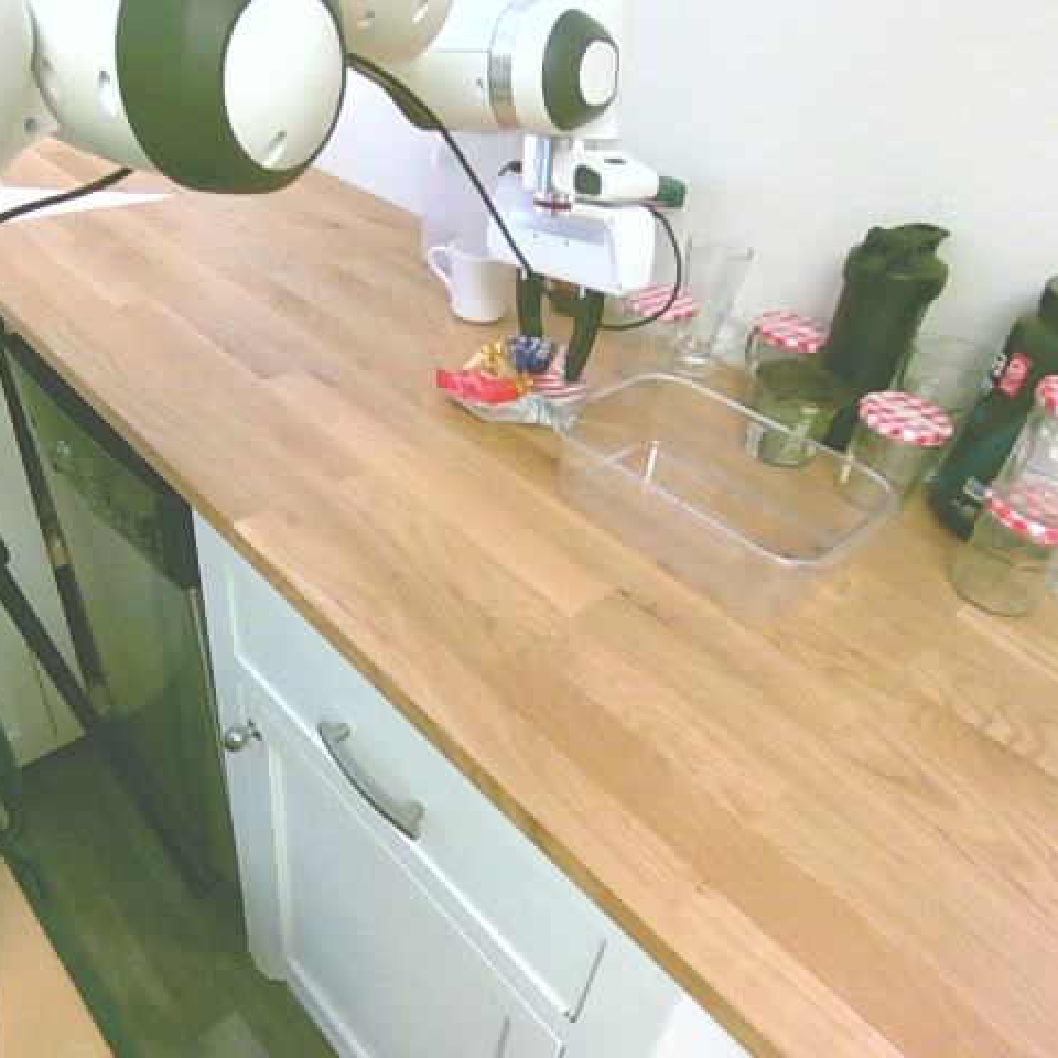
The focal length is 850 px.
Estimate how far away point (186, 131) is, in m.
0.325
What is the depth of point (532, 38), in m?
0.629
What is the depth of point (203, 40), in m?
0.305
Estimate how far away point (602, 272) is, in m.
0.761
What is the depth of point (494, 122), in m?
0.685
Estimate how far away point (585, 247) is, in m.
0.771
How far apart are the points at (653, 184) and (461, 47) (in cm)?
19.8
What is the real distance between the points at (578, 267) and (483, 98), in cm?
17.5
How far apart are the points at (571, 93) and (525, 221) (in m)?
0.188
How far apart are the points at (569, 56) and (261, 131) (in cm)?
38.6
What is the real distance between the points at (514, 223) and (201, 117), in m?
0.557
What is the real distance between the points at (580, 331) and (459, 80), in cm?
24.6
